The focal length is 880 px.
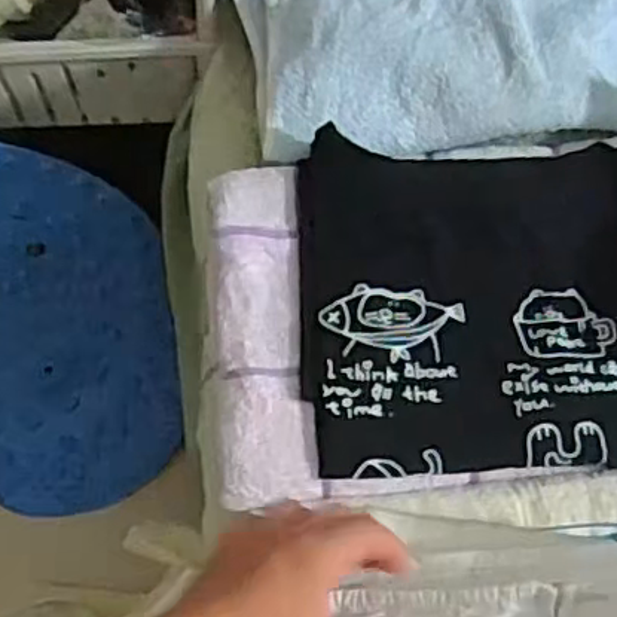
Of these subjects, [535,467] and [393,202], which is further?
[393,202]

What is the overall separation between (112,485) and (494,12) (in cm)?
67.4

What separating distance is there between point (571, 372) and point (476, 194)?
0.146 m

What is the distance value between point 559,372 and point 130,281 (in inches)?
20.67

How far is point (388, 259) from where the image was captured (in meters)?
0.584

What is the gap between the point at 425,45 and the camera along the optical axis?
62.1 centimetres

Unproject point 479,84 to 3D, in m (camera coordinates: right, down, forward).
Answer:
(0.120, -0.157, 0.611)

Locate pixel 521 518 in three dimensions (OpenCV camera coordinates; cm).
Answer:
(12.8, 12.6, 52.1)

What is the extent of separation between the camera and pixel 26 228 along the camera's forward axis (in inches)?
33.52

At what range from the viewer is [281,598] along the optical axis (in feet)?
1.236

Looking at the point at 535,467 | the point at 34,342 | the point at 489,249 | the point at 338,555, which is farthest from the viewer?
the point at 34,342

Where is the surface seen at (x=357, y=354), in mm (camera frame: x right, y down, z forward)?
(31, 29, 547)

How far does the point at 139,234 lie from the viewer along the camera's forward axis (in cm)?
89.8

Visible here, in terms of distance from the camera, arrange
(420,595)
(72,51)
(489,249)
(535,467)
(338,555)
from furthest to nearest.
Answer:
(72,51) > (489,249) > (535,467) > (420,595) > (338,555)

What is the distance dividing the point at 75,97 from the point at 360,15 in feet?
0.970

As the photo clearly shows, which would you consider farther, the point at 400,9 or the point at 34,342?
the point at 34,342

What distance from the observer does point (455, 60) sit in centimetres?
61.6

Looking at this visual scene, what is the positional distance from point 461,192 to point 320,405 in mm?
188

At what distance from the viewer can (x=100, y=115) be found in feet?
2.698

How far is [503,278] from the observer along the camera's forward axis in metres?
0.577

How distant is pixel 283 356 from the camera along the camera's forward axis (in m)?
0.559

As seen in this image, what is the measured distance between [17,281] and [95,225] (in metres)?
0.102

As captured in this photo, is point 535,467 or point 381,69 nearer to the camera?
point 535,467
